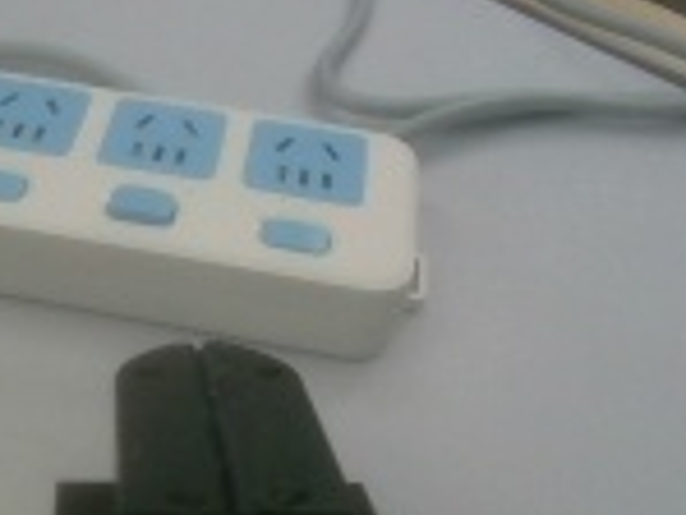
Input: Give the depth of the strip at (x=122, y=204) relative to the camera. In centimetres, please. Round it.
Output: 27 centimetres
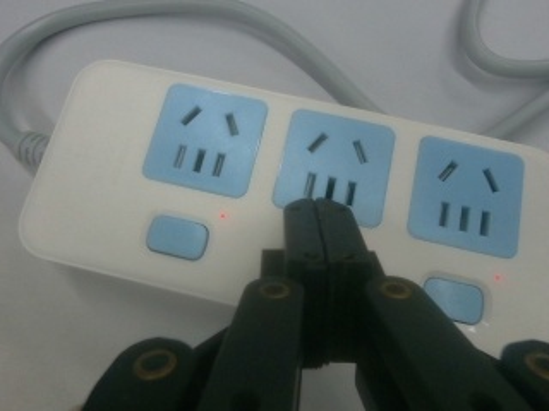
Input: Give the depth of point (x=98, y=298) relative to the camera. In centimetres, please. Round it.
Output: 14 centimetres
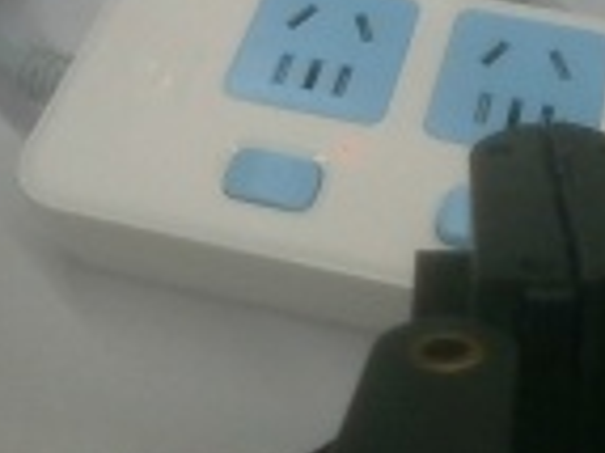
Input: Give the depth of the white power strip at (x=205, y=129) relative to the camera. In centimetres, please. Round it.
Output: 19 centimetres
